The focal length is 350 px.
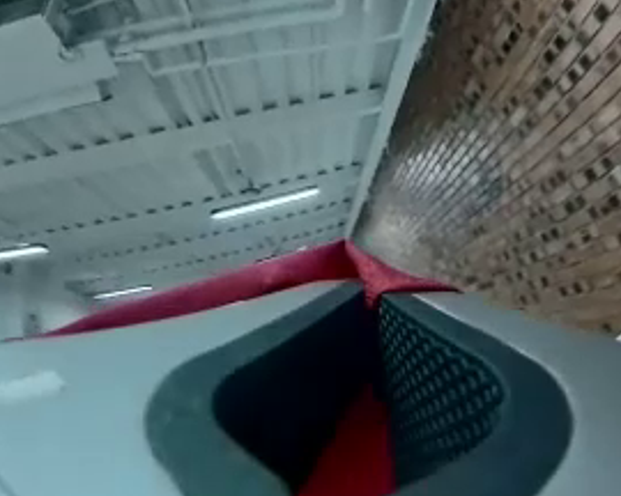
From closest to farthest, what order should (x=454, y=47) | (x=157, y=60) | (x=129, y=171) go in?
(x=454, y=47) < (x=157, y=60) < (x=129, y=171)

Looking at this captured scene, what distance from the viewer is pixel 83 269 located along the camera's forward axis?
18.232 feet

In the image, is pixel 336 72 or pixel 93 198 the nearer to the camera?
pixel 336 72

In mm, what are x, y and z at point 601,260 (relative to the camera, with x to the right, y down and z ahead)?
(1004, 124, 1023)

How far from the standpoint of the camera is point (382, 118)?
2.77 m

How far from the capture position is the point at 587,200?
989 mm

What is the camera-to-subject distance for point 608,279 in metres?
1.01

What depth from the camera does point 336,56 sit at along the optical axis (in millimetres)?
2298

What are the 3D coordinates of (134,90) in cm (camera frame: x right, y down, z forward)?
(-128.1, -100.3, 220.9)

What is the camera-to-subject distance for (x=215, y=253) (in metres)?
6.42

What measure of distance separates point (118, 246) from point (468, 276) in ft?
15.84

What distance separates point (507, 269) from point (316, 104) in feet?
6.69

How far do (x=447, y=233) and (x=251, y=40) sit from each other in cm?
178.6

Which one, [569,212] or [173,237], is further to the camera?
[173,237]

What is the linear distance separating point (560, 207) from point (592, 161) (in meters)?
0.27

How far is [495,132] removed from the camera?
1366 mm

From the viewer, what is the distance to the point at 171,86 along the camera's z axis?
2259 millimetres
